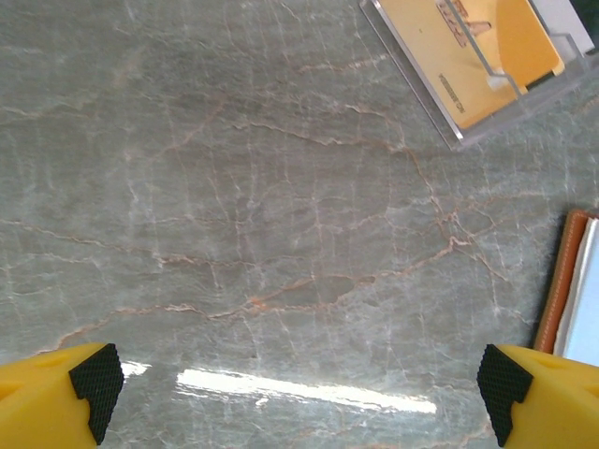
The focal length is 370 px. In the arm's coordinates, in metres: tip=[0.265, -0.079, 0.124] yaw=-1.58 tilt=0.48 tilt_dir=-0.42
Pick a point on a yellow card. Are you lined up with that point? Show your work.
Yellow card: pixel (506, 28)
Where the gripper would land: (261, 284)
Offset right in the image ≈ 0.123 m
Offset up in the image ≈ 0.130 m
Image right, in the arm's axes = (cos(yaw), sin(yaw)) = (cos(-1.58), sin(-1.58)) = (-0.009, -1.000)
Image up, in the arm's axes = (-sin(yaw), cos(yaw)) = (1.000, -0.009)
Move = offset right × image right + offset up × image up = 0.123 × (-0.009, -1.000) + 0.130 × (1.000, -0.009) = (0.129, -0.124) m
New position = tip + move = (0.265, -0.079) + (0.129, -0.124) = (0.394, -0.203) m
Distance to move = √(0.129² + (-0.124)²) = 0.179 m
Lined up (within 0.02 m)? 0.179 ≥ 0.02, so no
